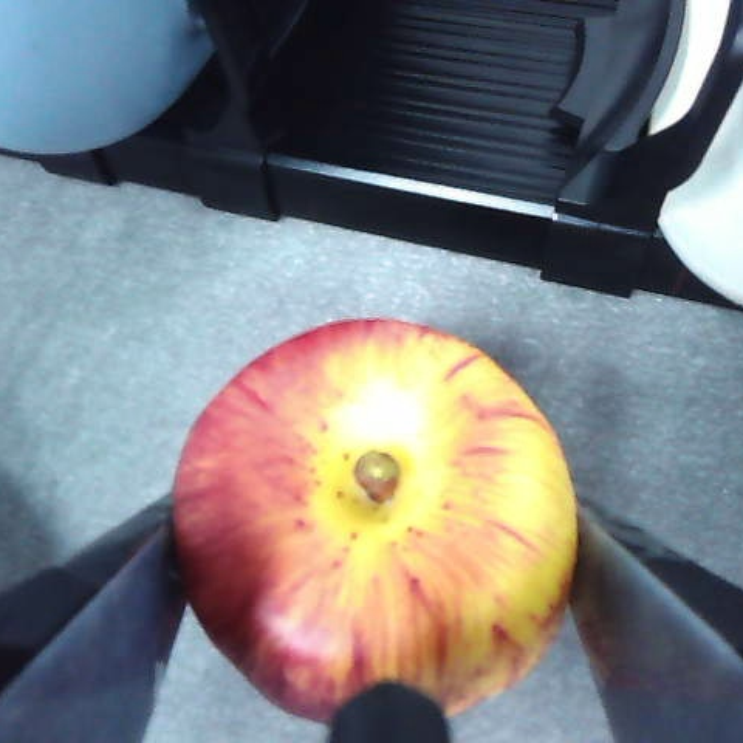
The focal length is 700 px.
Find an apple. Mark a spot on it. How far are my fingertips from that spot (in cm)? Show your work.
Where the fingertips would meet: at (378, 503), depth ≈ 13.4 cm
Apple: at (375, 503), depth ≈ 10.4 cm
Forward = object depth − fingertip depth = 10.4 − 13.4 = -3.0 cm
Right of the fingertips ≈ 0.0 cm
Down from the fingertips ≈ -0.6 cm
Total distance = √(forward² + right² + down²) = √((-3.0)² + 0.0² + (-0.6)²) = 3.1 cm
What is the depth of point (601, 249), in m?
0.168
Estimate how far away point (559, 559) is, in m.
0.105
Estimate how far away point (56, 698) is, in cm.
8.2
